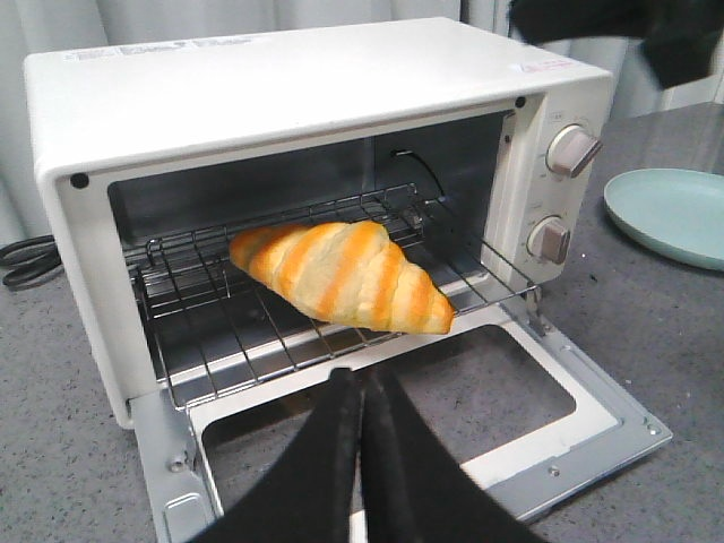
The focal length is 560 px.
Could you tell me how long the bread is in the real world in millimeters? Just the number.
143
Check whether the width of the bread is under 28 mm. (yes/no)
no
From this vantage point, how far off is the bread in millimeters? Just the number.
330
